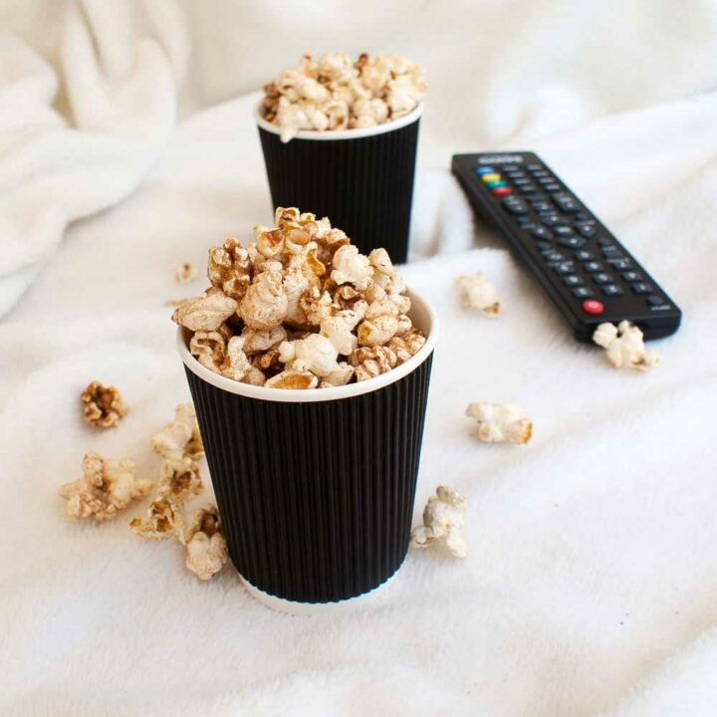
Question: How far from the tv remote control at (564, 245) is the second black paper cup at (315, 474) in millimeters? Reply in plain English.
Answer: Straight line: 260 mm.

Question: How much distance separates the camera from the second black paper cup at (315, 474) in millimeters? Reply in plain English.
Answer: Maybe 404 mm.

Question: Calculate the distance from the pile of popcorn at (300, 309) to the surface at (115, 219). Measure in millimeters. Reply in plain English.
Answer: Best guess: 328 mm.

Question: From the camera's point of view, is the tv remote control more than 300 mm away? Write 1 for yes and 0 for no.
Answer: 1

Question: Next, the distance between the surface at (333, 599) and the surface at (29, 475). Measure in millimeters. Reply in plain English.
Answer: Around 136 mm, point to point.

